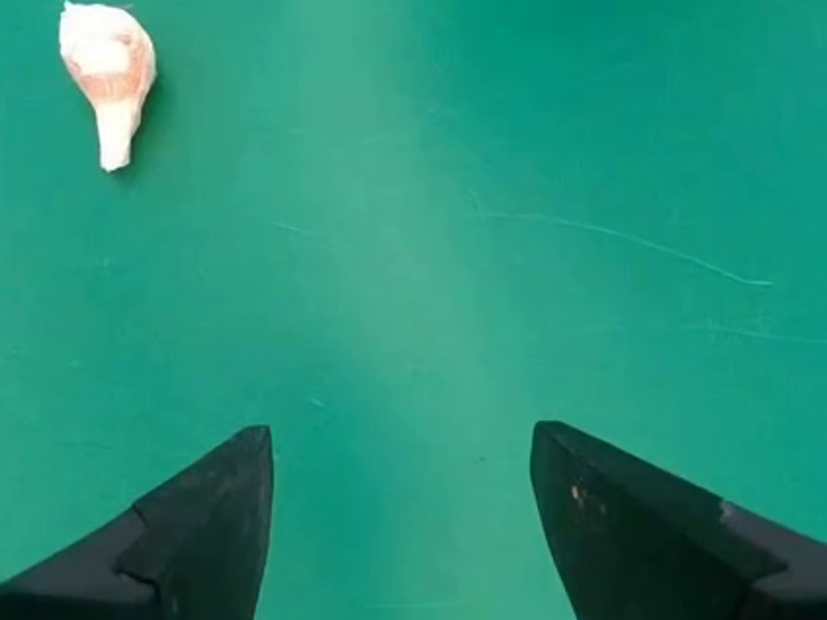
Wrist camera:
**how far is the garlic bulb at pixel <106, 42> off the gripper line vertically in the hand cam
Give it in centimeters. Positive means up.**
8.5

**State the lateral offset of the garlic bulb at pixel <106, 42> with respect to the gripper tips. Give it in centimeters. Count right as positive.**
-10.7

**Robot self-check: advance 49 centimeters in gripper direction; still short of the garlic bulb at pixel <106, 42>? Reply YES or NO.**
NO

